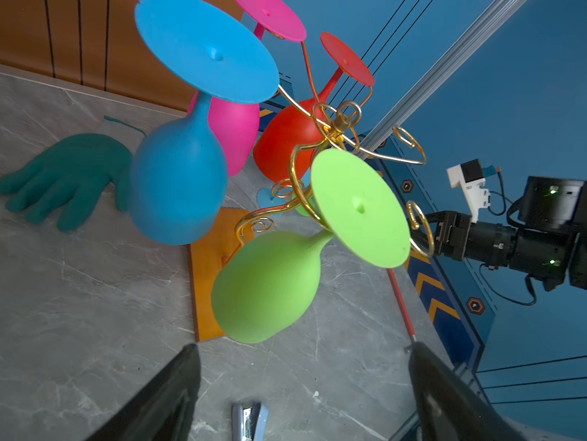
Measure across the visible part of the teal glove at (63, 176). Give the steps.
Real size ≈ 12.3 cm
Edges: (52, 146), (81, 224)
Apparent size = sqrt((81 - 52)^2 + (224 - 146)^2) = 83 px
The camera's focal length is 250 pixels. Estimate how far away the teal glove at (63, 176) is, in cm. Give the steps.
Distance = focal length * real size / apparent size = 250 * 12.3 / 83 = 37.0 cm
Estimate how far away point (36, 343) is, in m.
0.275
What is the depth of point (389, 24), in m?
0.604
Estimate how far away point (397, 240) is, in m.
0.145
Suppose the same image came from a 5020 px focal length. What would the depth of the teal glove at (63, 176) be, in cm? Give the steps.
Distance = focal length * real size / apparent size = 5020 * 12.3 / 83 = 743.9 cm
